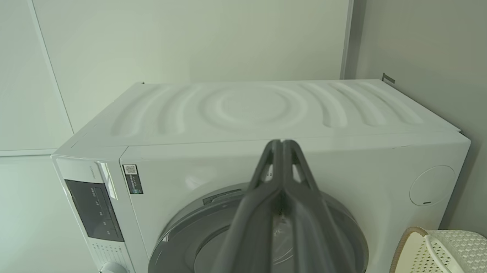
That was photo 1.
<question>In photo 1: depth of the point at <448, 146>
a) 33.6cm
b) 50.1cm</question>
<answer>b) 50.1cm</answer>
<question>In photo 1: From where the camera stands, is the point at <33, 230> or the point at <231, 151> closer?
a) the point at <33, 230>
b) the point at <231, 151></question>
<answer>b) the point at <231, 151></answer>
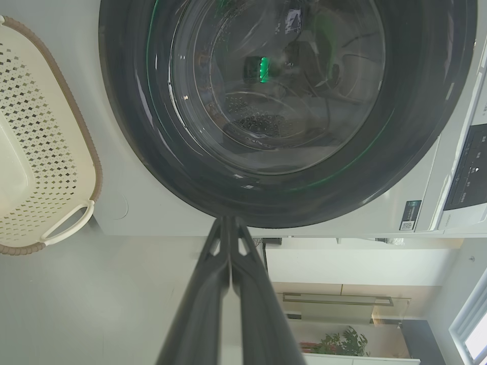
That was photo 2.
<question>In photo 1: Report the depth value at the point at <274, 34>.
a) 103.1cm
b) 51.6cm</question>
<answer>a) 103.1cm</answer>
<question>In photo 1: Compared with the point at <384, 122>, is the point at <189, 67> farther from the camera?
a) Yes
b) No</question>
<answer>a) Yes</answer>
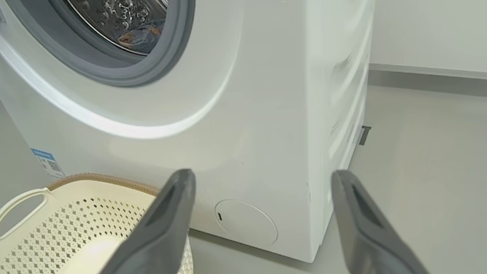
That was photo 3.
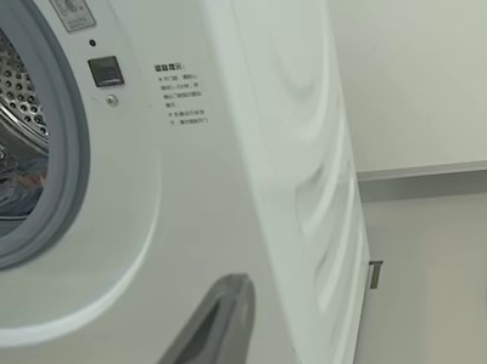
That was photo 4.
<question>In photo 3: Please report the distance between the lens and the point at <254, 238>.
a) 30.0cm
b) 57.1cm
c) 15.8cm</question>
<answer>b) 57.1cm</answer>
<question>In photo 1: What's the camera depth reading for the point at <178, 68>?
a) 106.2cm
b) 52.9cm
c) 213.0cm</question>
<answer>a) 106.2cm</answer>
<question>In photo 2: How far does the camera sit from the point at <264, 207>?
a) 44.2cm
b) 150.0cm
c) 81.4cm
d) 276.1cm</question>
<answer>a) 44.2cm</answer>
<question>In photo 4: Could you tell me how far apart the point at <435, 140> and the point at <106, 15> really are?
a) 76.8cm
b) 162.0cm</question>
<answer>a) 76.8cm</answer>
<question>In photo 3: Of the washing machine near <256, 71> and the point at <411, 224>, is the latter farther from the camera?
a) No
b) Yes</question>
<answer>b) Yes</answer>
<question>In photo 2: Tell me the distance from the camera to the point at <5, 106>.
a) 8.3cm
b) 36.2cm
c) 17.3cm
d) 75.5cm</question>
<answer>b) 36.2cm</answer>
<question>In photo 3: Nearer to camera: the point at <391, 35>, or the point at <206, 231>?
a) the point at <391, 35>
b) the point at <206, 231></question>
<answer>b) the point at <206, 231></answer>
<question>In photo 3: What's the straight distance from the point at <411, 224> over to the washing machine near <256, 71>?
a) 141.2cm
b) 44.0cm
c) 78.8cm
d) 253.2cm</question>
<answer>b) 44.0cm</answer>
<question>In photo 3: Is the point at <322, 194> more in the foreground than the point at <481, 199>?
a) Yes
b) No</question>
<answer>a) Yes</answer>
